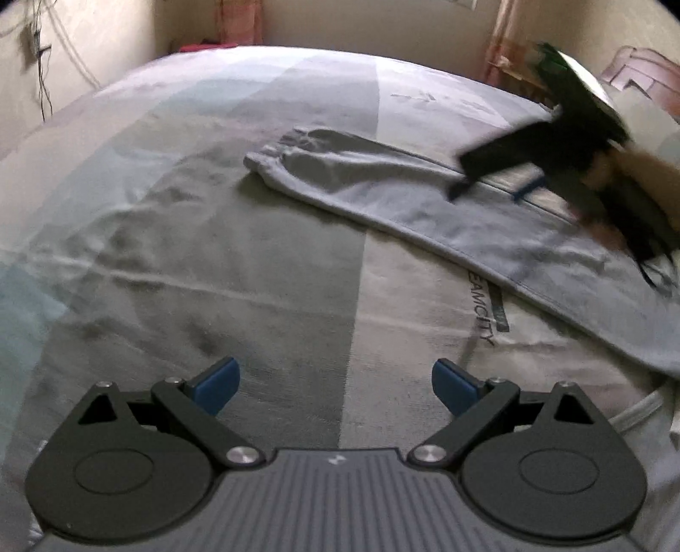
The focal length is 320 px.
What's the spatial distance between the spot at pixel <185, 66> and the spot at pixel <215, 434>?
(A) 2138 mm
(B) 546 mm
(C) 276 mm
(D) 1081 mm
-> (D)
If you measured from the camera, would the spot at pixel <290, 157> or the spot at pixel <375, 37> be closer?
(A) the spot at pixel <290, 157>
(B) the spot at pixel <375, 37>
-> (A)
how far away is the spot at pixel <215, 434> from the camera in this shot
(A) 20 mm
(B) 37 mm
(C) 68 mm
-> (C)
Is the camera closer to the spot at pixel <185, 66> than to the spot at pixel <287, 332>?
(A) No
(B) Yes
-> (A)
